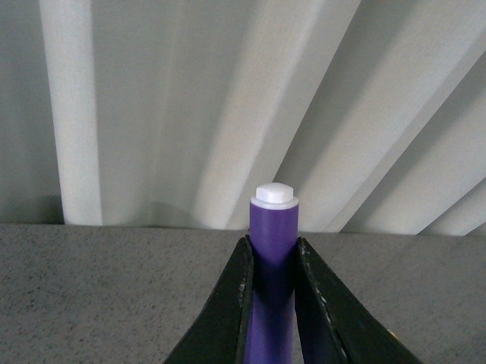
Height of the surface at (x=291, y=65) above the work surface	23.4 cm
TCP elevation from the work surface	22.6 cm
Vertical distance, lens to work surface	30.1 cm
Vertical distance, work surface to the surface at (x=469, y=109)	22.9 cm
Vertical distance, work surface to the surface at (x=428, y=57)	26.9 cm
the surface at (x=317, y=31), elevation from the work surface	26.4 cm
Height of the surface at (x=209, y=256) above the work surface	0.0 cm
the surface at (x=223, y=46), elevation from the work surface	22.1 cm
